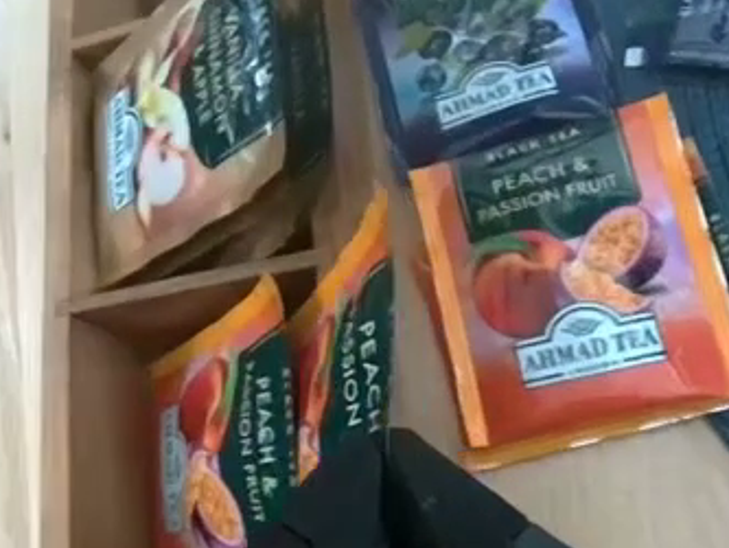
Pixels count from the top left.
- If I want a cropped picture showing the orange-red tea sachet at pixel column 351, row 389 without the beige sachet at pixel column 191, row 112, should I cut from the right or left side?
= left
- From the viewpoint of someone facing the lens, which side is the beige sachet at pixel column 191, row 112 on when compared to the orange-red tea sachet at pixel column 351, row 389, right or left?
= right
